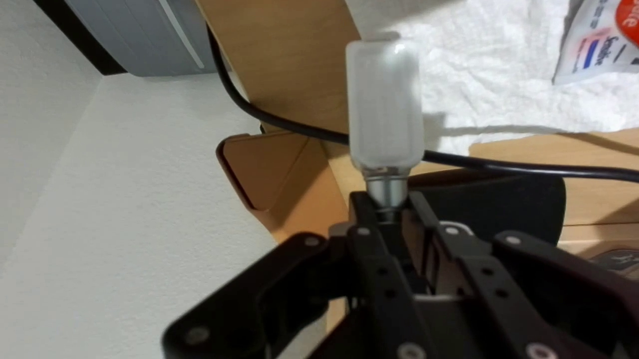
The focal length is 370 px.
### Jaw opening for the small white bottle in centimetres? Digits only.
3.1

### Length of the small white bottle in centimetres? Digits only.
7.1

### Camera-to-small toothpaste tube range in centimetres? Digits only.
17.1

